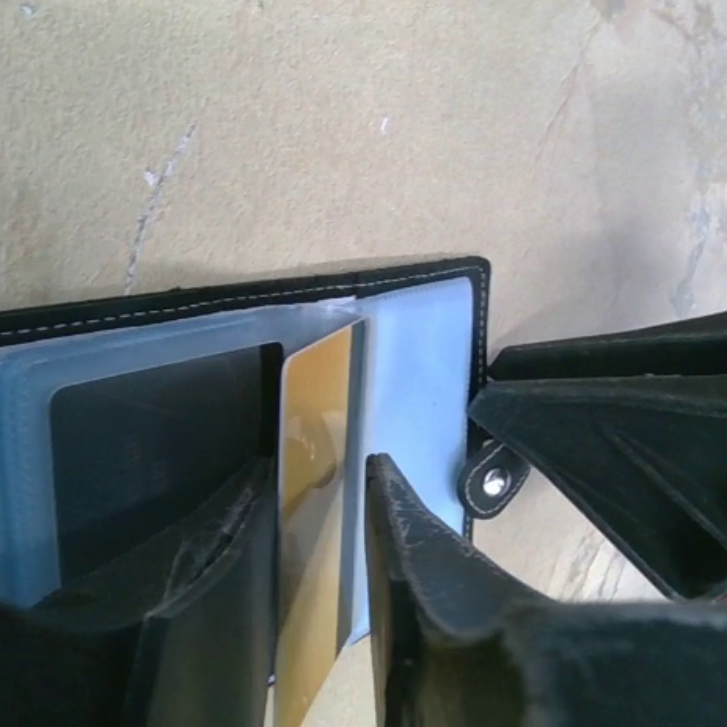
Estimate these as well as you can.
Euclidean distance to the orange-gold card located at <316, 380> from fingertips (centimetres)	2.0
